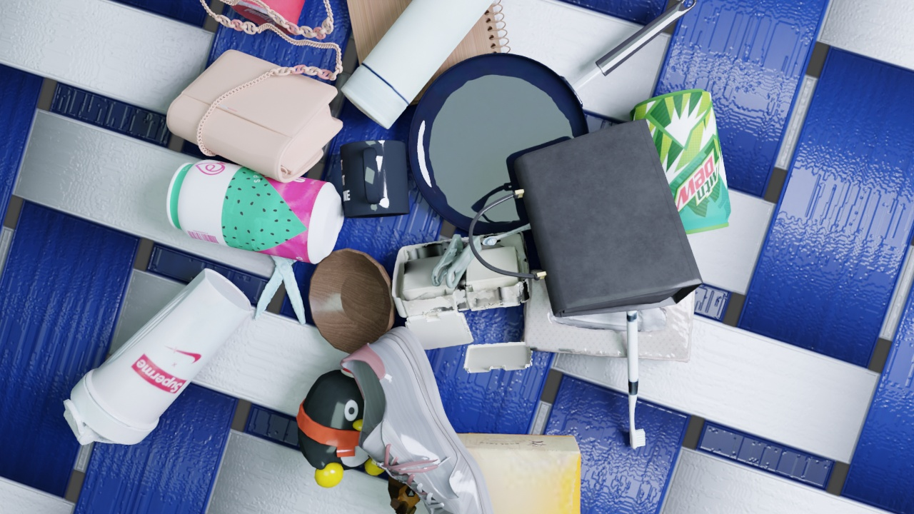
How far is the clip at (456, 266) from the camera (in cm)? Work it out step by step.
Opposite edges: (473, 235), (441, 285)
True size across the line of sight ≈ 6.1 cm
Apparent size = sqrt((473 - 441)^2 + (285 - 235)^2) = 59 px
Focal length ≈ 660 px
Distance = focal length * true size / apparent size = 660 * 6.1 / 59 = 68.2 cm
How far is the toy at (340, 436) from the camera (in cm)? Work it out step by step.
Opposite edges: (339, 369), (369, 474)
True size across the line of sight ≈ 11.8 cm
Apparent size = sqrt((369 - 339)^2 + (474 - 369)^2) = 109 px
Distance = focal length * true size / apparent size = 660 * 11.8 / 109 = 71.4 cm
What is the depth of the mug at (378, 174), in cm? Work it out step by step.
Opposite edges: (374, 140), (374, 217)
True size across the line of sight ≈ 8.2 cm
Apparent size = 217 - 140 = 77 px
Distance = focal length * true size / apparent size = 660 * 8.2 / 77 = 70.3 cm
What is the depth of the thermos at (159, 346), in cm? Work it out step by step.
Opposite edges: (236, 286), (79, 443)
True size across the line of sight ≈ 24.6 cm
Apparent size = sqrt((236 - 79)^2 + (443 - 286)^2) = 222 px
Distance = focal length * true size / apparent size = 660 * 24.6 / 222 = 73.1 cm
